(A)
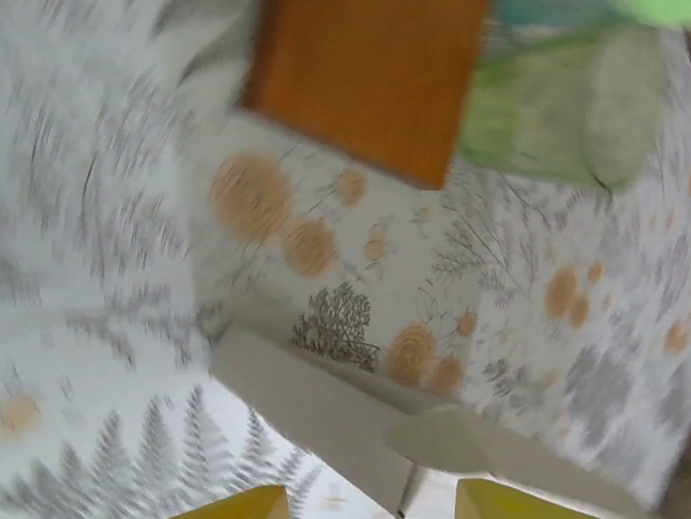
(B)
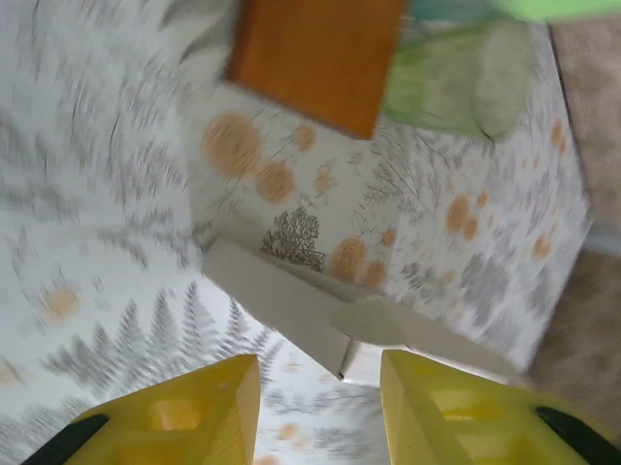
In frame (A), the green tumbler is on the right.
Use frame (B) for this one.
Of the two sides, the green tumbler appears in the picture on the right.
